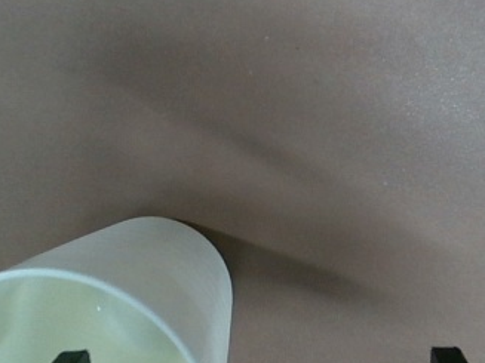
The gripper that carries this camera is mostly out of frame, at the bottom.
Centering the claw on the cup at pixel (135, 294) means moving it 1.0 inches left and 1.2 inches up.
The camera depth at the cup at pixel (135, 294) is 5.0 inches.
